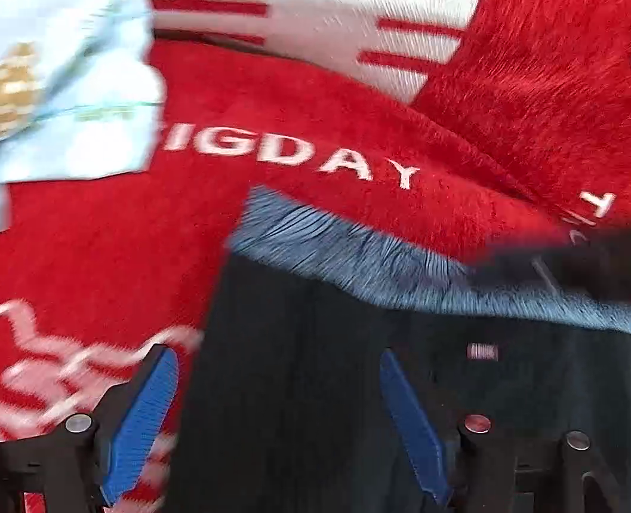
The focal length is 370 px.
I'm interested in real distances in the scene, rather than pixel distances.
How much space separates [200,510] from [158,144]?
0.18 meters

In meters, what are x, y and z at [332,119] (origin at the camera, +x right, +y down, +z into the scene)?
(0.013, -0.091, 0.233)

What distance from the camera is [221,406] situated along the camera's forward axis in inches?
5.36

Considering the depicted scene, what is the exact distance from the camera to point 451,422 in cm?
7.8

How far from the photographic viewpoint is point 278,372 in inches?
5.82

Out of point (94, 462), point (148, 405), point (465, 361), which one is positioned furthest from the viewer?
point (465, 361)

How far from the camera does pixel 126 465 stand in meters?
0.07

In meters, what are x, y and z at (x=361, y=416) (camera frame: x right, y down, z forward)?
(0.021, 0.069, 0.148)

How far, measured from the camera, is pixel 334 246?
184 millimetres

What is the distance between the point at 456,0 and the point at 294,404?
0.25 metres

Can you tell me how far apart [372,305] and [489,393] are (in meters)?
0.08

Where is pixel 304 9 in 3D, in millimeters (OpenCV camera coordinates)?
(-2, -155, 195)

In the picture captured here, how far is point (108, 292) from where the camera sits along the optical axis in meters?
0.15

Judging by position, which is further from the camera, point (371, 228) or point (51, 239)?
point (371, 228)

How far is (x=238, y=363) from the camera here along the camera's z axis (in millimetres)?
146

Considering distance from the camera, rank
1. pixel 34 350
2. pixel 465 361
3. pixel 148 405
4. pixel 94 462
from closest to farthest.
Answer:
pixel 94 462 → pixel 148 405 → pixel 34 350 → pixel 465 361

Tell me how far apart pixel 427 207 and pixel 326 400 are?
0.466 feet

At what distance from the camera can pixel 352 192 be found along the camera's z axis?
0.22 metres

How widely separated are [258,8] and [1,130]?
0.17m

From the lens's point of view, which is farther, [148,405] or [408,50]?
[408,50]

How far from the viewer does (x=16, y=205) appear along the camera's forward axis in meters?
0.14

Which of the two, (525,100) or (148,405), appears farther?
(525,100)

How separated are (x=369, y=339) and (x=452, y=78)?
18.9cm
